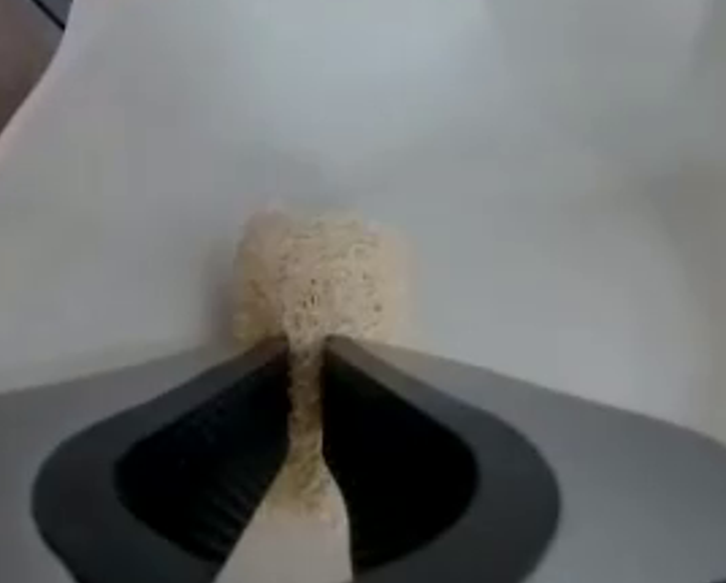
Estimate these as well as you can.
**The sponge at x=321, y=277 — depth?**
122 millimeters

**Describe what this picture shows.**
A gripper with two dark fingers is at a beige, porous, sponge-like object against a smooth whitish surface.

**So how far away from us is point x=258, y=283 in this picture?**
124 millimeters

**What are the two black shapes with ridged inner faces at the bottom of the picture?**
Gripper fingers

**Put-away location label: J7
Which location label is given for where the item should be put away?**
The item should be put away at location J7.

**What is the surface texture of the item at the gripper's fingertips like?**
It is rough and porous, with many small holes and tangled fibres.

